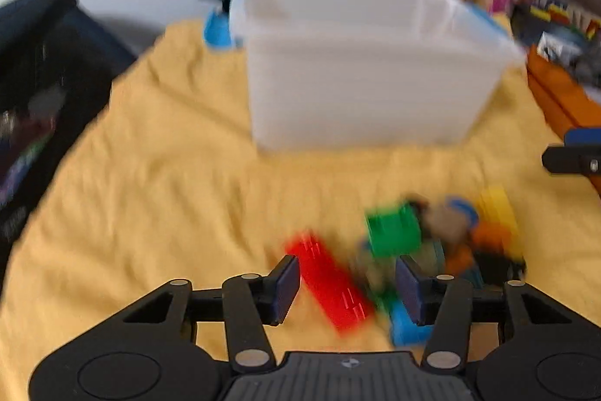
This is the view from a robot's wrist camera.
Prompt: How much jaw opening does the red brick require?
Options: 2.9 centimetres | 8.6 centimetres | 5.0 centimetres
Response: 2.9 centimetres

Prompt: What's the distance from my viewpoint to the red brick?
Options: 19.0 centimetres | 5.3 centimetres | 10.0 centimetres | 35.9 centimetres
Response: 19.0 centimetres

